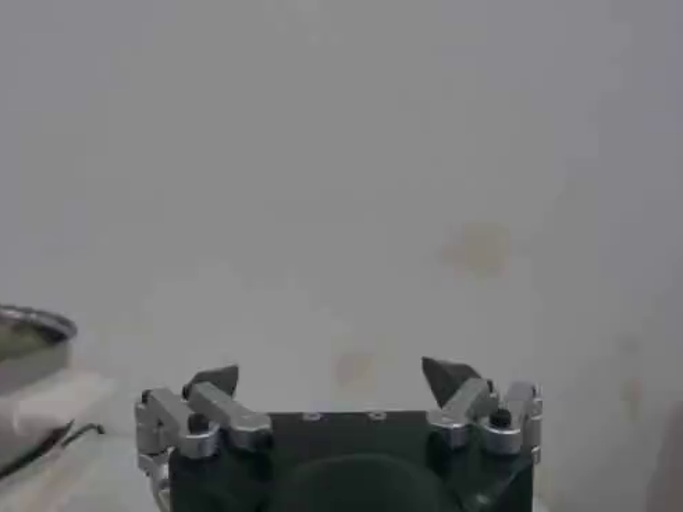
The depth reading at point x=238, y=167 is 0.63 metres.
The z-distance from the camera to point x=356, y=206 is 0.62 metres.
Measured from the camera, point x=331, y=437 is 0.13 metres away.
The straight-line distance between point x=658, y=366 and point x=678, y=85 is 0.36 metres.
